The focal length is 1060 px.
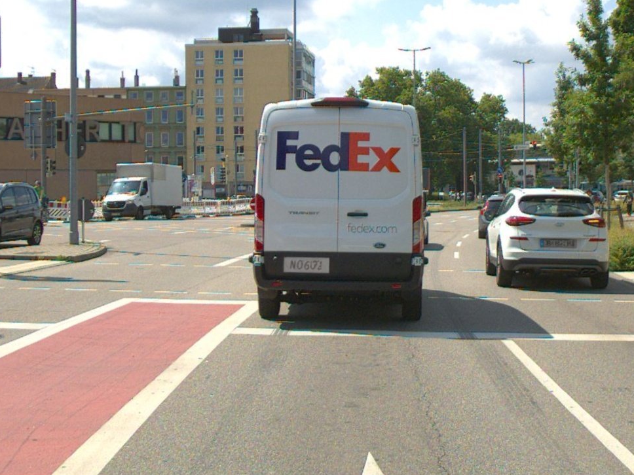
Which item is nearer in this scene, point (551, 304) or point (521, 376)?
point (521, 376)

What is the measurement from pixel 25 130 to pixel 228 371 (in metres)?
49.7

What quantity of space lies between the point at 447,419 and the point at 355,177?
4924mm

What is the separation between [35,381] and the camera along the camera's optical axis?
338 inches

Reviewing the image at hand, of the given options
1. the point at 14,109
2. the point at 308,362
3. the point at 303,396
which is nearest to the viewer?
the point at 303,396

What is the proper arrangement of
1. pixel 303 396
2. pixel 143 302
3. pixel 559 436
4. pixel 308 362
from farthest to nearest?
1. pixel 143 302
2. pixel 308 362
3. pixel 303 396
4. pixel 559 436

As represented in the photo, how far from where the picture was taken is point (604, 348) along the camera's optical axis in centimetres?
1042

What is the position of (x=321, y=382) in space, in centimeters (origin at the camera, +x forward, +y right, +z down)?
(863, 4, 112)

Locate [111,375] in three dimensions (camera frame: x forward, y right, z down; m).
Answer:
(8.90, -1.70, 1.09)

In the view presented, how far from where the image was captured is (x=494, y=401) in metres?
7.95

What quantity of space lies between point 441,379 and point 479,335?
2803 mm

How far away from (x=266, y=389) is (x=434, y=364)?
6.06ft

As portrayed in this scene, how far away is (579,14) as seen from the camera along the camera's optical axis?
2762 cm

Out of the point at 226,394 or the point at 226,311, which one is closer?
the point at 226,394

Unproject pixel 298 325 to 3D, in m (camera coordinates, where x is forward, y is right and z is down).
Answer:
(12.18, -0.21, 0.96)

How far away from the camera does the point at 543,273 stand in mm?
17595

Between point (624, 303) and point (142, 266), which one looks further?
point (142, 266)

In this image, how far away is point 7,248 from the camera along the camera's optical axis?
24.9 m

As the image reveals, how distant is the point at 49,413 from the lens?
7377 millimetres

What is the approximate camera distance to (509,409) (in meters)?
7.44

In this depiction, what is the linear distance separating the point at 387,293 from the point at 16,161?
58584mm

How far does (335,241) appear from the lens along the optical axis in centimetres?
1170

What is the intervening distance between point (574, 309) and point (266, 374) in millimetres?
6447
